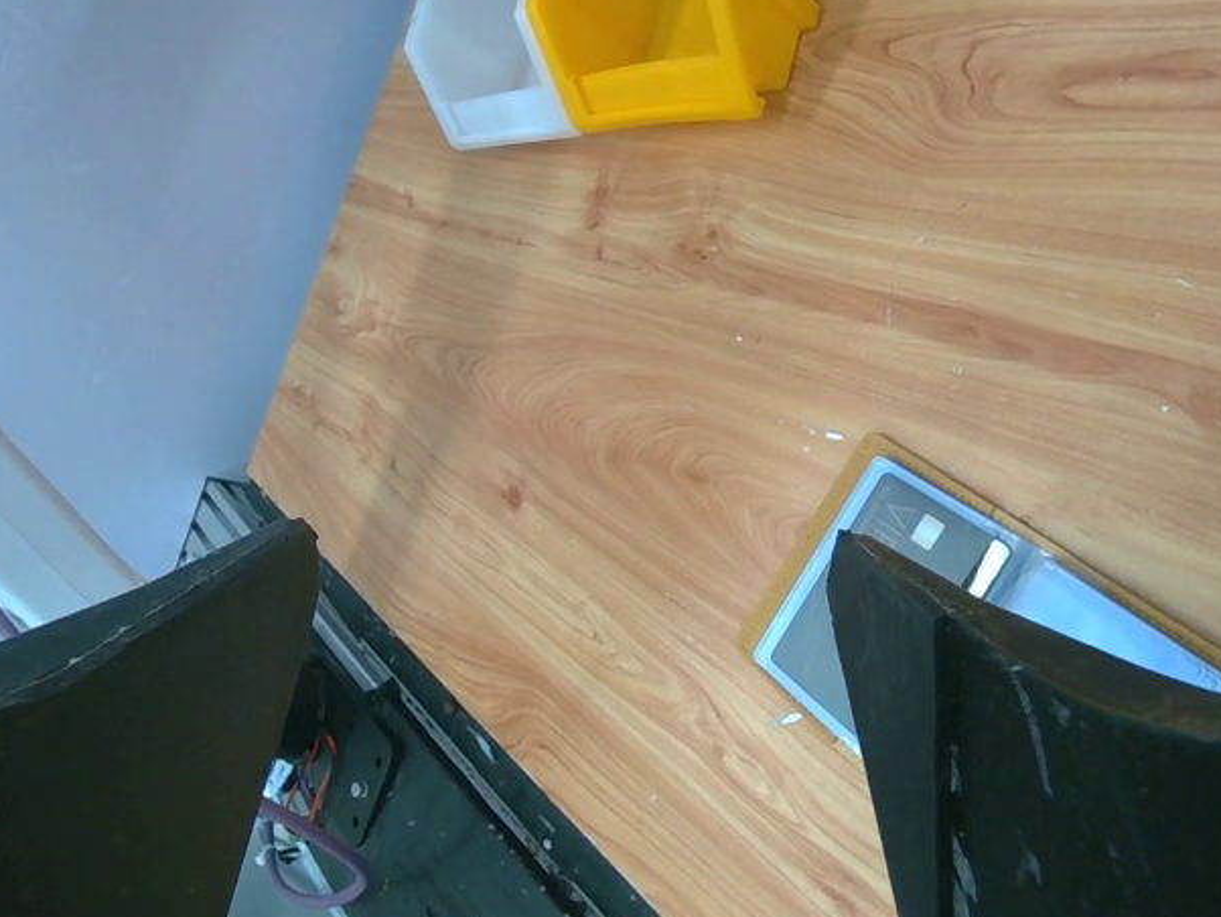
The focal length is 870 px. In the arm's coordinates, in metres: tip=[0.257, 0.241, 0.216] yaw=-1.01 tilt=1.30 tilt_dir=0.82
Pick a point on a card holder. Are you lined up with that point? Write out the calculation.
Card holder: pixel (1102, 611)
Where the gripper would land if lowered vertically: (1011, 632)
Error right in the picture ≈ 0.033 m
Error up in the picture ≈ 0.003 m
Picture right, in the arm's axes = (cos(yaw), sin(yaw)) = (cos(-1.01), sin(-1.01)) = (0.532, -0.847)
Picture up, in the arm's axes = (-sin(yaw), cos(yaw)) = (0.847, 0.532)
Move = error right * picture right + error up * picture up = 0.033 * (0.532, -0.847) + 0.003 * (0.847, 0.532) = (0.020, -0.026) m
Goal = tip + move = (0.257, 0.241) + (0.020, -0.026) = (0.277, 0.215) m
Distance to move = sqrt(0.020^2 + (-0.026)^2) = 0.033 m
Lined up (within 0.02 m)? 0.033 >= 0.02, so no
